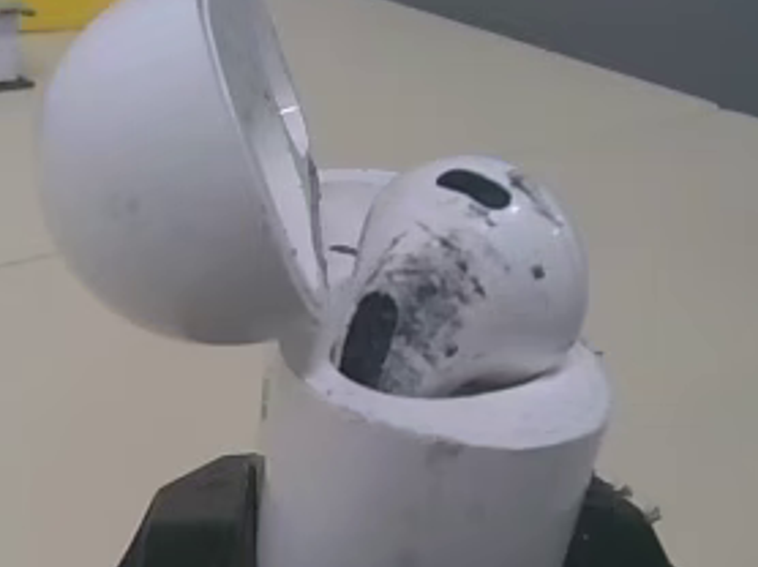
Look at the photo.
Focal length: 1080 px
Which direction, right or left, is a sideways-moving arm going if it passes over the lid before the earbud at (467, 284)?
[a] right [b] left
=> a
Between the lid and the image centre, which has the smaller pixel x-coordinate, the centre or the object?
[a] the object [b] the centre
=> a
